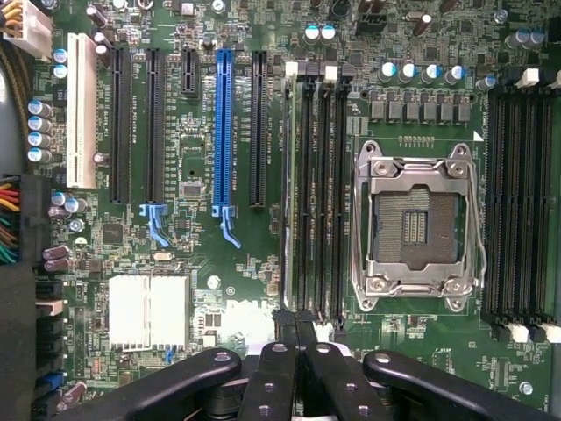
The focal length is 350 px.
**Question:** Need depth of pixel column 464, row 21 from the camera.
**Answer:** 0.210 meters

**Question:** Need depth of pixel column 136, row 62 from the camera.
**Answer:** 0.207 meters

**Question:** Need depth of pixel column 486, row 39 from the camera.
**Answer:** 0.211 meters

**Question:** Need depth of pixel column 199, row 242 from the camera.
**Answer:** 0.210 meters

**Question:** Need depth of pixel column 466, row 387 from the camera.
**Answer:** 0.086 meters

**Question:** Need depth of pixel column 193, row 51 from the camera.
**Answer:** 0.196 meters

